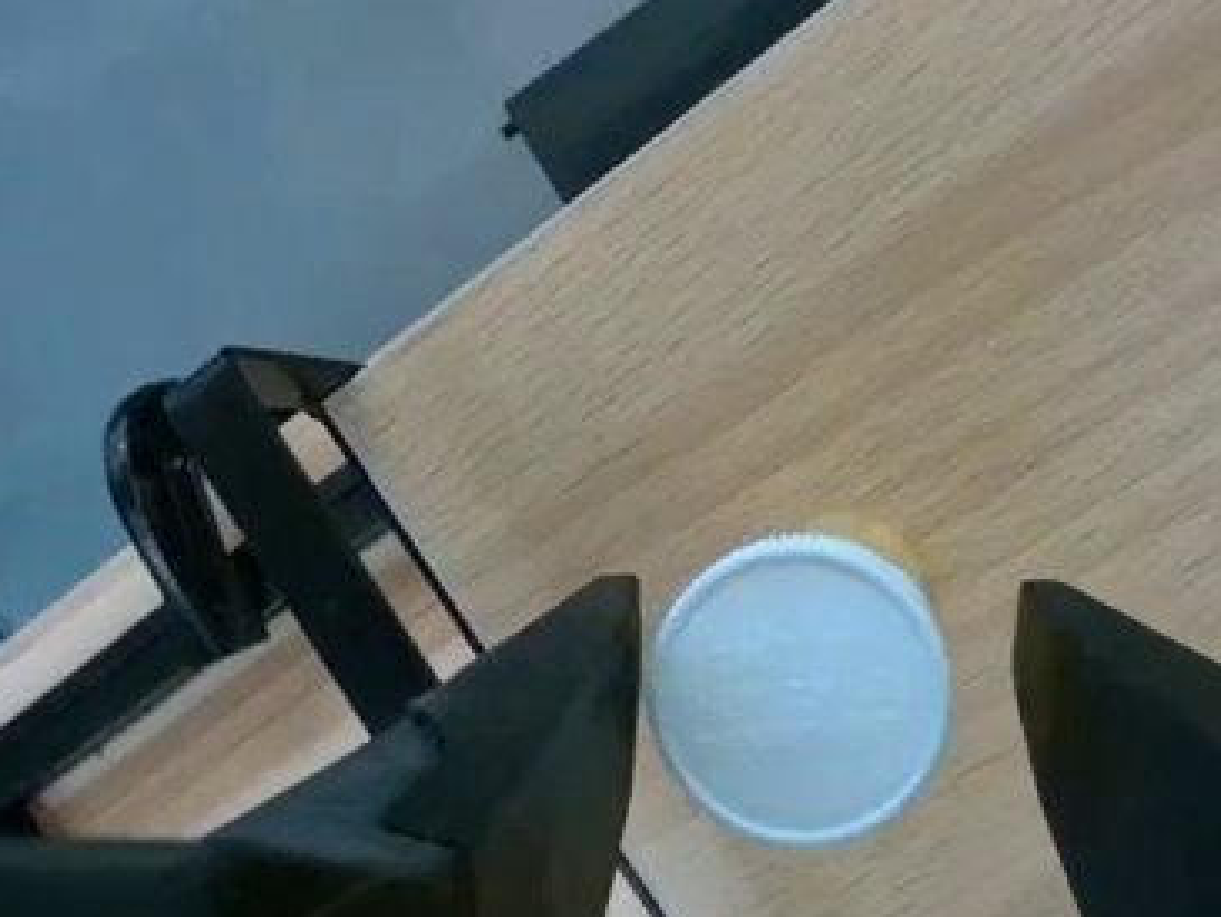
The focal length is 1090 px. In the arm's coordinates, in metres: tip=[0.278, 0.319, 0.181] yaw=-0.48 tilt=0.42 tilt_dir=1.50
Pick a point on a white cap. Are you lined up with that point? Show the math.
White cap: pixel (807, 684)
Spot straight below the gripper: (849, 632)
Offset right in the image ≈ -0.001 m
Offset up in the image ≈ 0.000 m
Image right, in the arm's axes = (cos(yaw), sin(yaw)) = (cos(-0.48), sin(-0.48)) = (0.887, -0.462)
Image up, in the arm's axes = (-sin(yaw), cos(yaw)) = (0.462, 0.887)
Move = offset right × image right + offset up × image up = -0.001 × (0.887, -0.462) + 0.000 × (0.462, 0.887) = (-0.001, 0.000) m
New position = tip + move = (0.278, 0.319) + (-0.001, 0.000) = (0.277, 0.319) m
Distance to move = √((-0.001)² + 0.000²) = 0.001 m
Lined up (within 0.02 m)? 0.001 < 0.02, so yes
